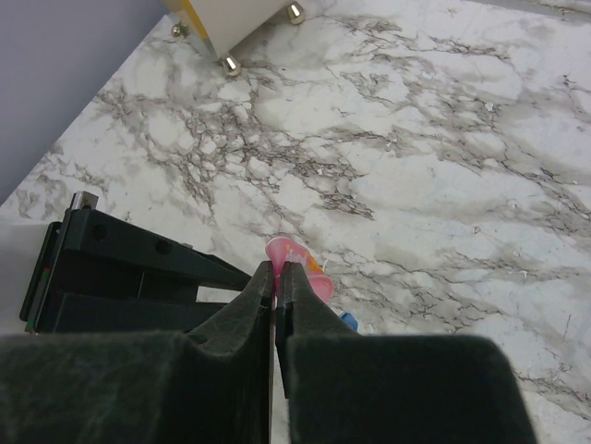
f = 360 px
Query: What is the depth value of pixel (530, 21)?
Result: 43.6 centimeters
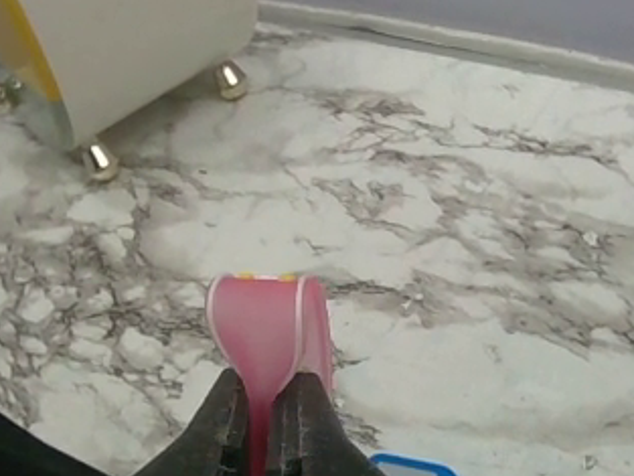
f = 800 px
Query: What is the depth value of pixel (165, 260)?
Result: 53.8 centimeters
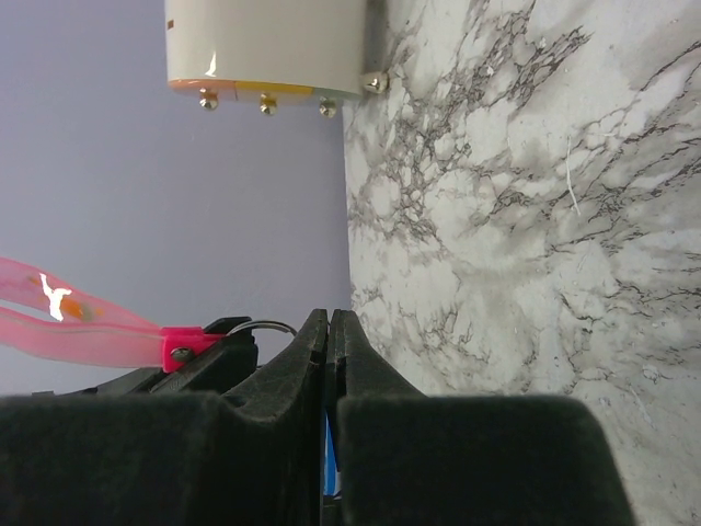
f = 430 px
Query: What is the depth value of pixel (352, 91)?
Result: 49.7 centimeters
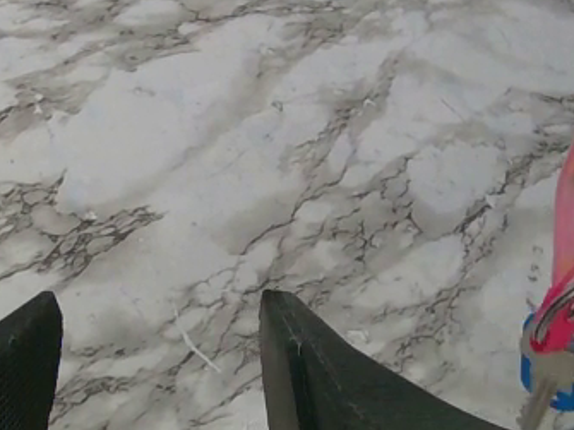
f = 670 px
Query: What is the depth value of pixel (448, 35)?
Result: 46.6 centimeters
